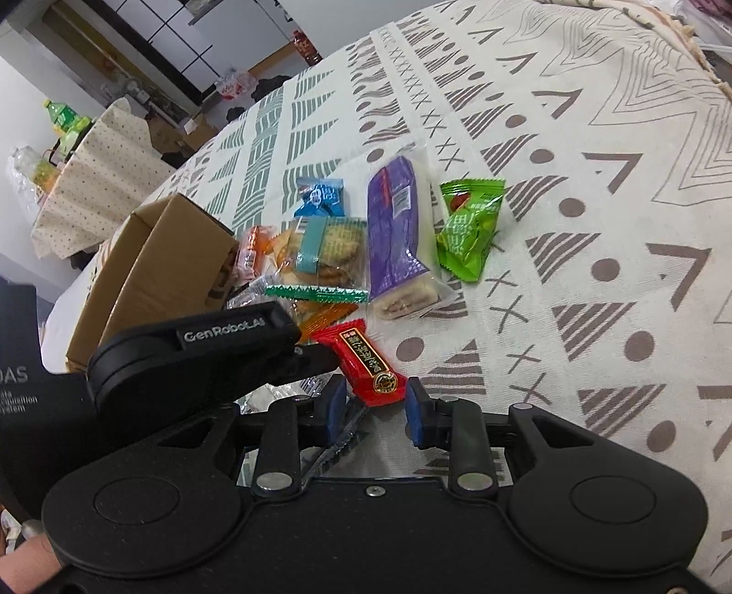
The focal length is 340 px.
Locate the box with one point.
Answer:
(151, 274)

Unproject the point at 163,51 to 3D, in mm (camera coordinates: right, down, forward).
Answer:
(-1928, -2260, 2005)

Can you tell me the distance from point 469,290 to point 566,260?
58 millimetres

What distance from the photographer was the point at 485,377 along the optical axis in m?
0.163

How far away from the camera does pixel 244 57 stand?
199.7 cm

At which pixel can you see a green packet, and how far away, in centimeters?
(466, 228), 17.8 centimeters

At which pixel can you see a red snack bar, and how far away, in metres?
(366, 361), 0.170 metres

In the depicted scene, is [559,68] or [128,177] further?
[128,177]

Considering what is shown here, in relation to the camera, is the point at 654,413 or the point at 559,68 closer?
the point at 654,413

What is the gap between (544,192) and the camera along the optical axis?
186 millimetres

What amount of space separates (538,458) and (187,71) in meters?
3.577

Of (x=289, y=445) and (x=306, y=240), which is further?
(x=306, y=240)

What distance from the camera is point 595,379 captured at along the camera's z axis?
0.132m

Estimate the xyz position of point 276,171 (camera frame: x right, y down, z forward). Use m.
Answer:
(-0.113, -0.147, 0.359)

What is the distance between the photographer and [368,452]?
174mm

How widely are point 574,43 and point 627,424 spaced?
305 mm

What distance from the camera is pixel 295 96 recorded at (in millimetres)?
442

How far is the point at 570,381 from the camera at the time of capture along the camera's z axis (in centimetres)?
13.9

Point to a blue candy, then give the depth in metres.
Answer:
[320,197], 0.253 metres

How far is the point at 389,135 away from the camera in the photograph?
0.937ft

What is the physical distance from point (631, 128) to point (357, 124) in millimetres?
255
